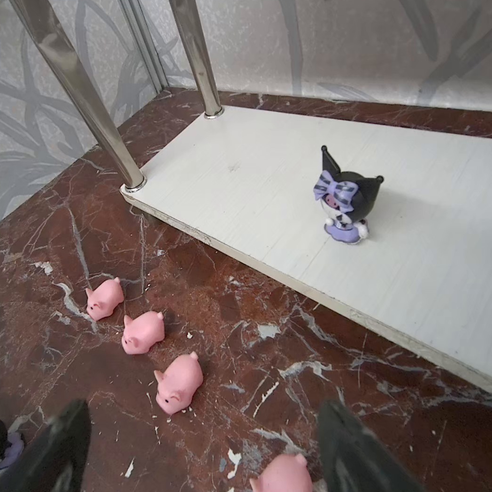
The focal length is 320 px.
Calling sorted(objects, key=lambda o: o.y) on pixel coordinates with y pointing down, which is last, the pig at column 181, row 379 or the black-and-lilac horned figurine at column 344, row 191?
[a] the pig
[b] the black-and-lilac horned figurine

[a] the pig

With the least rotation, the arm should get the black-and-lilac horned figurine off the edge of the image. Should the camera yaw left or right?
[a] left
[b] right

[a] left

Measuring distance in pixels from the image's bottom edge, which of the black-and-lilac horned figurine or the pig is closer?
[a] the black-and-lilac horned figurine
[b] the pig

[b] the pig

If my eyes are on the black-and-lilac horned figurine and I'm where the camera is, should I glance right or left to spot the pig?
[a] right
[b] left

[b] left

